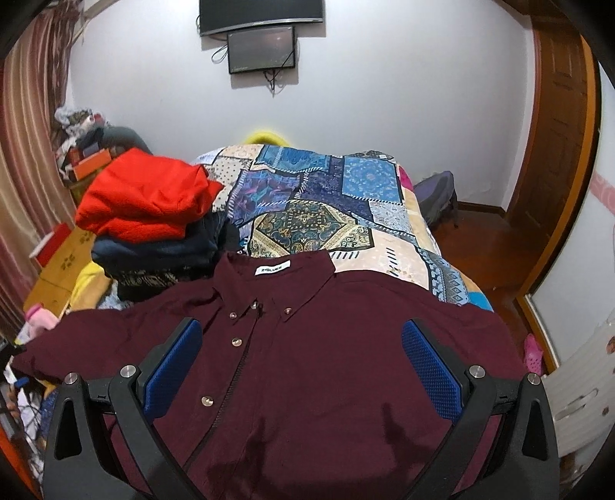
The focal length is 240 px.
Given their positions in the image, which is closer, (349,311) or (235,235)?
(349,311)

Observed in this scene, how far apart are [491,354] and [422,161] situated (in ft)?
5.134

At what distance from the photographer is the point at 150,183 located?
338 mm

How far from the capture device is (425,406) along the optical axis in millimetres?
163

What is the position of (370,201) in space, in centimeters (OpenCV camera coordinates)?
(21.0, -16.0, 67.8)

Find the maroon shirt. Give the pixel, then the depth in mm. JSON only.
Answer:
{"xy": [307, 384], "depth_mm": 202}

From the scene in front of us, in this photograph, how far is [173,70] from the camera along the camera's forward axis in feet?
3.348

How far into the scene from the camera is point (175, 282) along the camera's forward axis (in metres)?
0.377

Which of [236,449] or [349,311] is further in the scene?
[349,311]

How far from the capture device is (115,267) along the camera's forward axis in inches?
13.18

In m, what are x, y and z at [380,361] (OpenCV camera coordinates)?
(0.078, 0.104, 0.206)

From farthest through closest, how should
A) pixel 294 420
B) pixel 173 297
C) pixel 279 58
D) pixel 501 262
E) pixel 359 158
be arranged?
pixel 501 262
pixel 279 58
pixel 359 158
pixel 173 297
pixel 294 420

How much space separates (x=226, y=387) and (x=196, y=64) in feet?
5.431

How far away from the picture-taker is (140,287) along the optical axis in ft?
1.258

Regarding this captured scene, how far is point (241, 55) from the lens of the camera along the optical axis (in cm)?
95.8

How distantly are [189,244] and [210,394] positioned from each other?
234mm

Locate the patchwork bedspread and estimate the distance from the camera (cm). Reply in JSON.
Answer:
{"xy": [307, 215], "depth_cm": 45.9}

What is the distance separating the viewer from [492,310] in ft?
1.006

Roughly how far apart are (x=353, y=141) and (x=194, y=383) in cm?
152.9
